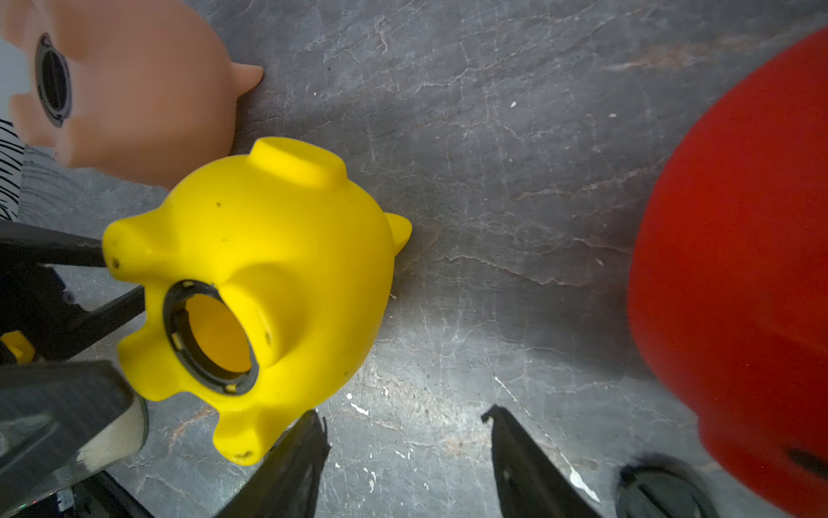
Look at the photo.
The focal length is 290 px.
A vertical partition drawn in the image halfway between the loose black plug at [658, 493] and the pale pink piggy bank at [134, 85] splits the picture in two. Which part holds the pale pink piggy bank at [134, 85]: right or left?
Answer:
left
Someone meant to say 'the right one' of the pale pink piggy bank at [134, 85] and the loose black plug at [658, 493], as the camera sees them, but said 'the left one' by mistake. Which did they intend, the loose black plug at [658, 493] or the pale pink piggy bank at [134, 85]?
Answer:
the loose black plug
If a level laser beam moves downward across the image from its top, which of the pale pink piggy bank at [134, 85] or the loose black plug at [658, 493] does it cross first?
Answer:
the pale pink piggy bank
